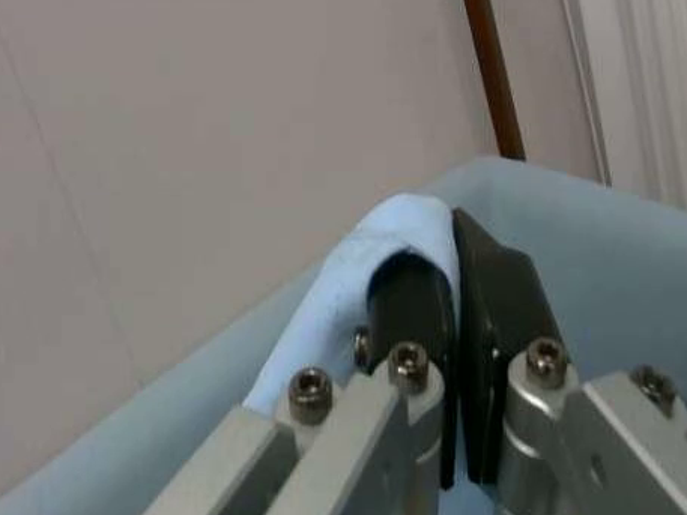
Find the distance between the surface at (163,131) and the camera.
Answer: 64.0 centimeters
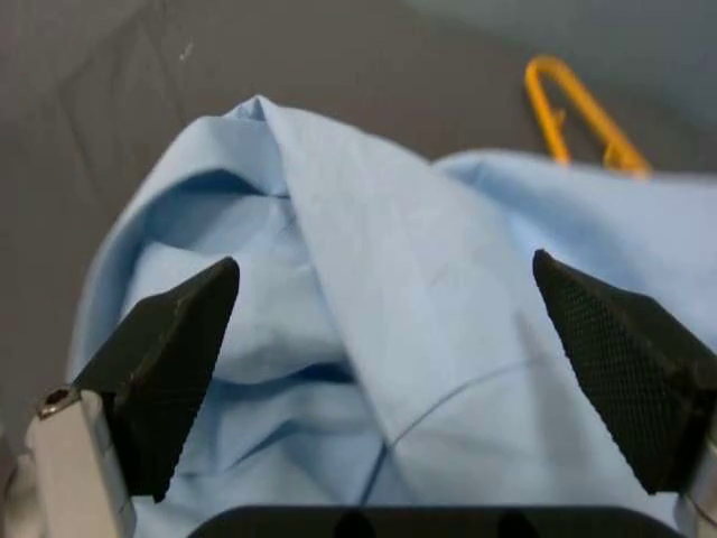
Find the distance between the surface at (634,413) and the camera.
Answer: 7.8 centimeters
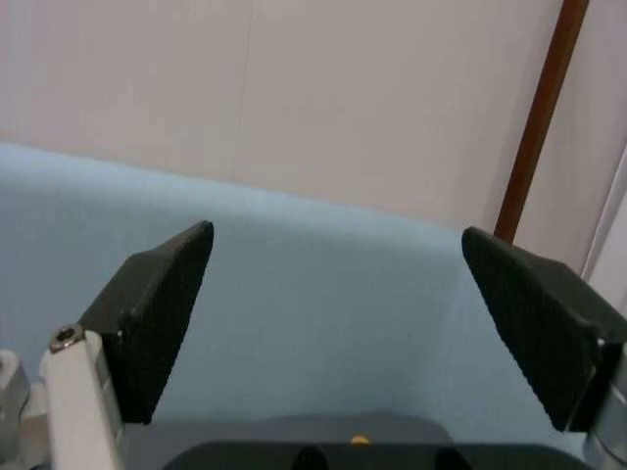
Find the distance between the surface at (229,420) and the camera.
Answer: 67.9 centimeters
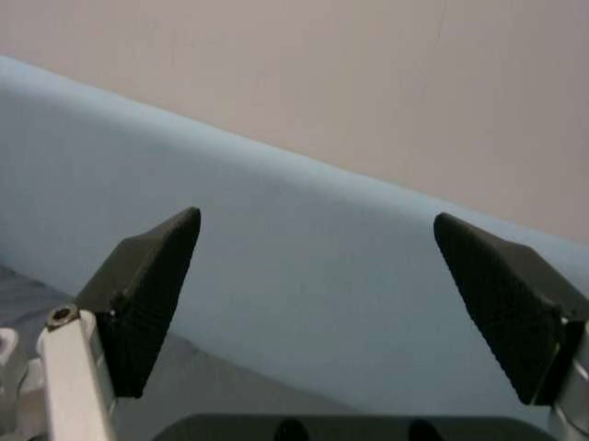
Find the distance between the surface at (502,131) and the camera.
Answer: 63.4 centimeters
